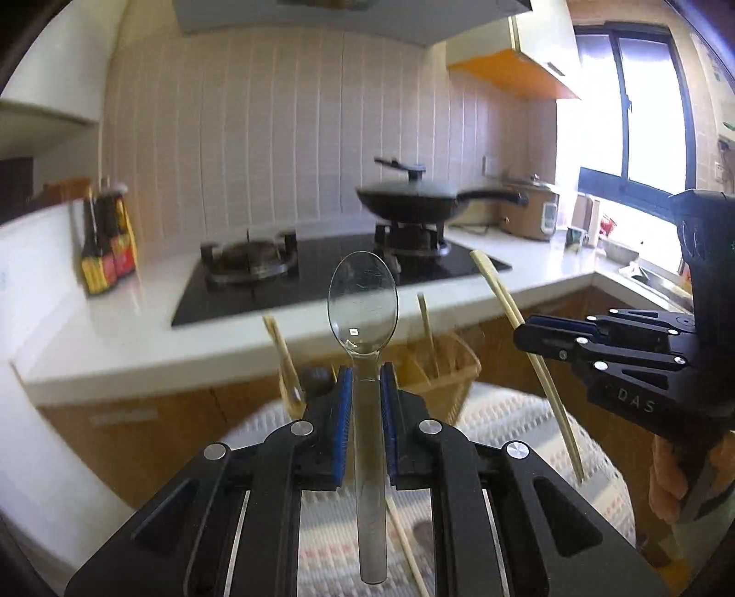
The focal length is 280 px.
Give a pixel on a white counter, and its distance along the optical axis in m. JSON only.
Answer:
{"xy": [138, 321], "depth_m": 0.376}

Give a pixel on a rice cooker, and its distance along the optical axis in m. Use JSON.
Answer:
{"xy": [533, 213], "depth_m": 0.928}

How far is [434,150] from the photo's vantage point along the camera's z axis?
950mm

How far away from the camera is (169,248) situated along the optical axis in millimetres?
722

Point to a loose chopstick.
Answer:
[409, 551]

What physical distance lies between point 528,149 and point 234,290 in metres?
1.436

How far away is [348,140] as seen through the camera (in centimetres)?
81.7

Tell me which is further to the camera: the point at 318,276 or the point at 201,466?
the point at 318,276

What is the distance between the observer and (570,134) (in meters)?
0.945

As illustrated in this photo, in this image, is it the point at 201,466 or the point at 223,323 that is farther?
the point at 223,323

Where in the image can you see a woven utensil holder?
(448, 372)

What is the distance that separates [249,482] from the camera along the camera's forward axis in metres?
0.061

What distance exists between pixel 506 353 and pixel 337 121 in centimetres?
85.5

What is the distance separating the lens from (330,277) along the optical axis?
0.542 metres

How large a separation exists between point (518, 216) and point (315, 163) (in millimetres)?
793

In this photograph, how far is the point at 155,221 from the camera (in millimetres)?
664

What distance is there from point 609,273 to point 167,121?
1461 mm

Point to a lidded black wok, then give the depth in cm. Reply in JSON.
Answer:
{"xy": [409, 197], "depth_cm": 58.9}

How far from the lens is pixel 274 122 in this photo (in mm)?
700

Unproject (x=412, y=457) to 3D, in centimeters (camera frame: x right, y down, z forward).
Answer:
(1.3, 4.3, 7.0)

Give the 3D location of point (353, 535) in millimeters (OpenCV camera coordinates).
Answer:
(-14, 242, 223)

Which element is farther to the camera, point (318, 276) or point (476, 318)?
point (318, 276)

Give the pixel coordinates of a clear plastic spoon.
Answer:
(363, 294)
